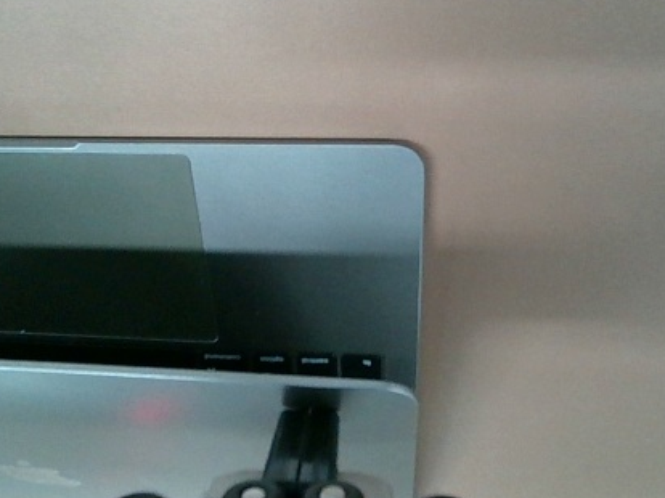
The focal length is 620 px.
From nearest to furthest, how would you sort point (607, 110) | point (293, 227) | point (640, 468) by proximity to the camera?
point (607, 110), point (293, 227), point (640, 468)

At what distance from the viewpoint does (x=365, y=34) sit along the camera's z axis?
0.205 m

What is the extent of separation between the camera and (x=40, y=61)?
0.734 ft

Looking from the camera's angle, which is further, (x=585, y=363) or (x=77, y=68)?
(x=585, y=363)

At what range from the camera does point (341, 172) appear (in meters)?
0.222

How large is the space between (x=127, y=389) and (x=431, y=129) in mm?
152

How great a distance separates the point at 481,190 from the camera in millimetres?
228

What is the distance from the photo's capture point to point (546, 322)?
253 mm

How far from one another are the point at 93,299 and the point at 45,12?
11.5cm

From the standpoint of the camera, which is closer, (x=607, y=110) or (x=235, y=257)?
(x=607, y=110)

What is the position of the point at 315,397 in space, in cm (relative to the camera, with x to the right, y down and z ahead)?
(-0.6, 5.6, 24.0)

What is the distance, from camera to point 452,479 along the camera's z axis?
30.5 centimetres

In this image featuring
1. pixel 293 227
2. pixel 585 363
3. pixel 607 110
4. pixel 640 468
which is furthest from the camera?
pixel 640 468

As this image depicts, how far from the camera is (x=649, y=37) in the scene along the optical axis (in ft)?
0.639

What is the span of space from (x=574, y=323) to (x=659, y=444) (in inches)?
3.19

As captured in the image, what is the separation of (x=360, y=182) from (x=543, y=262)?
8.0cm

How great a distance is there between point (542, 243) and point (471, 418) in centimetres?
9.4

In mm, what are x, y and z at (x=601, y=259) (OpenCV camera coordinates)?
(104, 4, 236)

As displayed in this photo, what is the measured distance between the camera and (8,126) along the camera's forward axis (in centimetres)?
23.8

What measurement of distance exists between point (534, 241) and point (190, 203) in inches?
5.18

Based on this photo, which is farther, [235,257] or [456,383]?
[456,383]

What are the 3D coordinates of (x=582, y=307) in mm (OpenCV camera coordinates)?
(101, 24, 248)

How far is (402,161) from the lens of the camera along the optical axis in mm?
218
